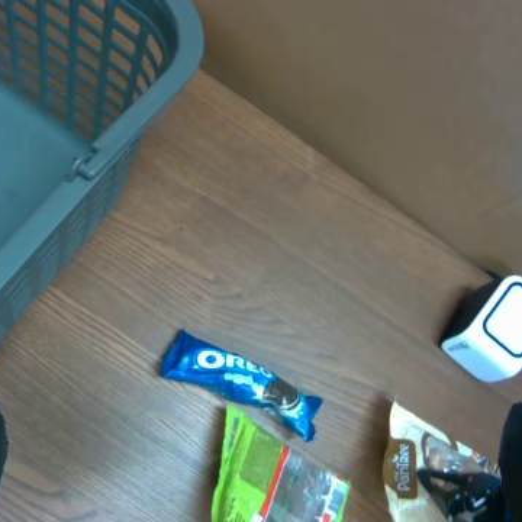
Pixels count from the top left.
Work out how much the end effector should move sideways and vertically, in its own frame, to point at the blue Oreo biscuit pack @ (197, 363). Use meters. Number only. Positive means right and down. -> -0.056, 0.254
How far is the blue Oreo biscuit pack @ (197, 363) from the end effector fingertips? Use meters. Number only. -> 0.433
